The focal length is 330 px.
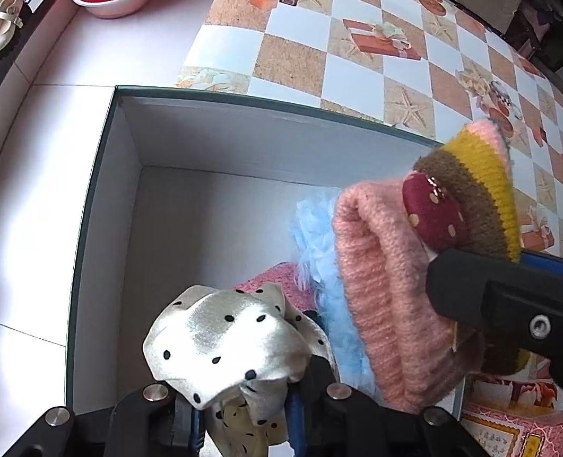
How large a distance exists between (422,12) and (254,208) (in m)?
0.394

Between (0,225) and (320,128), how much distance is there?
907 mm

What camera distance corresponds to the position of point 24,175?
688mm

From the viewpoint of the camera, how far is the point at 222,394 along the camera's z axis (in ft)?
0.224

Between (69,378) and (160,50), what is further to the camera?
(160,50)

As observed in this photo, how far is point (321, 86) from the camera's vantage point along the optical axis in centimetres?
28.5

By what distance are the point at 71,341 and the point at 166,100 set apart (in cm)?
12.3

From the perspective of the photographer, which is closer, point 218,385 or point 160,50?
point 218,385

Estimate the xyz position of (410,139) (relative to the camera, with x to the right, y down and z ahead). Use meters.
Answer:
(0.077, -0.053, 0.177)

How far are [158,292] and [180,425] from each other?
15.5 cm

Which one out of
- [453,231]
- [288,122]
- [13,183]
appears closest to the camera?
[453,231]

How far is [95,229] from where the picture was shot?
0.133m

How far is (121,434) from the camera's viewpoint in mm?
55

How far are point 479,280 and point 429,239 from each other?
0.74 inches

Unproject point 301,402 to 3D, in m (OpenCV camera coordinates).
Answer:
(0.006, 0.045, 0.076)

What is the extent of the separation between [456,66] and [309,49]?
21.8 centimetres

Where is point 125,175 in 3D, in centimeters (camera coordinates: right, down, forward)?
(-9.5, -3.4, 18.2)

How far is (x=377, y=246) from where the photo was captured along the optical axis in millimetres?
97

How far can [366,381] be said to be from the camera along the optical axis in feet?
0.627

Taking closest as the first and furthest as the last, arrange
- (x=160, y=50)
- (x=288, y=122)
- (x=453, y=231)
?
(x=453, y=231)
(x=288, y=122)
(x=160, y=50)

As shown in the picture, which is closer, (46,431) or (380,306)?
(46,431)

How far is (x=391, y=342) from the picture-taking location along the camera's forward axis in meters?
0.095

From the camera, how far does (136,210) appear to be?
21.8 cm
